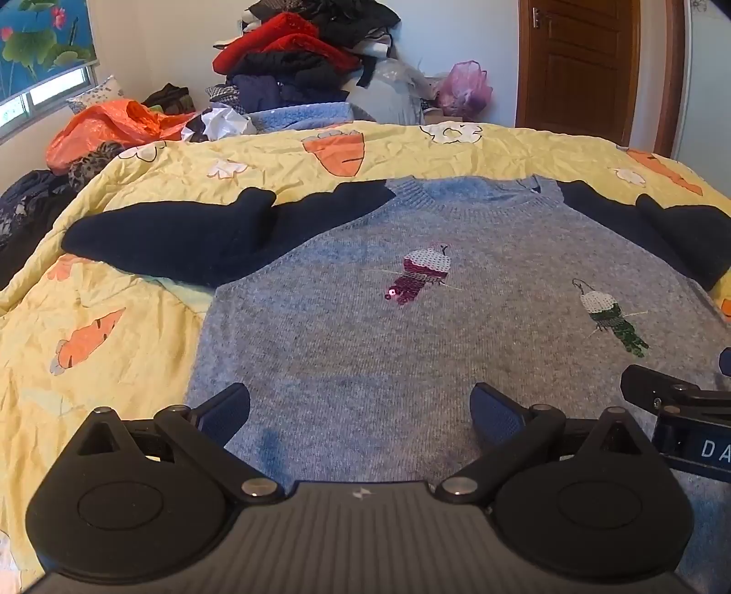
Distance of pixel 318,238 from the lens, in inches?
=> 11.1
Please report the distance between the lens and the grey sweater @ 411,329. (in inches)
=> 8.3
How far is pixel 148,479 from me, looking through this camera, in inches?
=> 2.2
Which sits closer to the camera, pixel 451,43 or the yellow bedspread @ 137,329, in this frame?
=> yellow bedspread @ 137,329
